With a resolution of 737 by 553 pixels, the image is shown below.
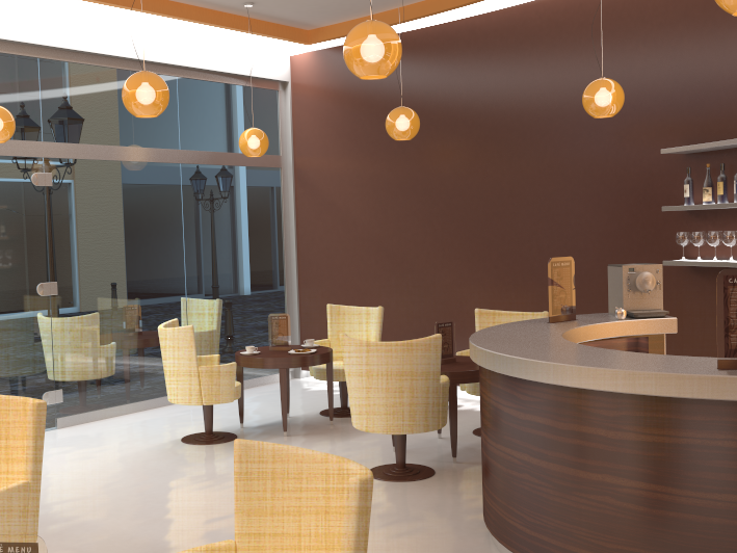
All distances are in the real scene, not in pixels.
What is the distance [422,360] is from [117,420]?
3.83 m

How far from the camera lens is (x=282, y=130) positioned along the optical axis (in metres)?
10.8

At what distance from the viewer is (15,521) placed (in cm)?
394

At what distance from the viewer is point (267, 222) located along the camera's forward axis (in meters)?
10.6

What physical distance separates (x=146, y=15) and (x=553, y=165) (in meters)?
4.12

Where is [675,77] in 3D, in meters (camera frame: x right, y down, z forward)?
(2.42, -1.58, 7.46)

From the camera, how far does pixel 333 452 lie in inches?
284

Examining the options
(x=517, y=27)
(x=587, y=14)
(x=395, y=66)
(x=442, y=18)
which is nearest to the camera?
(x=395, y=66)

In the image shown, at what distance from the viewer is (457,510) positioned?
223 inches

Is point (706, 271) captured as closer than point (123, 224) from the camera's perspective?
Yes

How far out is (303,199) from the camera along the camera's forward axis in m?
10.8

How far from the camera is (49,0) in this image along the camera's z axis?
8.06 meters

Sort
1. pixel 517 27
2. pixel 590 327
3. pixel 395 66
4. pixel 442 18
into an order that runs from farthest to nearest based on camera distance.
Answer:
pixel 442 18, pixel 517 27, pixel 590 327, pixel 395 66

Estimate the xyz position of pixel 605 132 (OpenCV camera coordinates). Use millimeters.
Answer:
(2043, -1245, 8099)

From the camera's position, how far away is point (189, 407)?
30.3 feet

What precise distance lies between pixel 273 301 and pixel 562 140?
12.8 ft

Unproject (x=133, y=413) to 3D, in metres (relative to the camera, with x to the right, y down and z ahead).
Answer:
(-2.34, 1.36, 9.05)

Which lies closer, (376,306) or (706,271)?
(706,271)

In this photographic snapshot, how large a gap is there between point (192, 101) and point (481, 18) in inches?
122

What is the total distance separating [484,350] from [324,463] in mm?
1863

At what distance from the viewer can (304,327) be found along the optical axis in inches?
428

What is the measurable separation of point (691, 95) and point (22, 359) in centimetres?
604

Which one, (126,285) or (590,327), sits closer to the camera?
(590,327)
